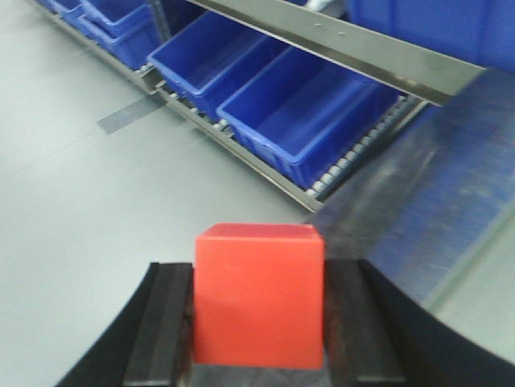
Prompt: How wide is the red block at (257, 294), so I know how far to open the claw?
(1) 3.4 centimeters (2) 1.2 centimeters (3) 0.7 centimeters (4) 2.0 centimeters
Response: 1

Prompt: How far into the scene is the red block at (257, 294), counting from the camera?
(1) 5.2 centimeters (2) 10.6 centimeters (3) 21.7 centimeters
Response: 2

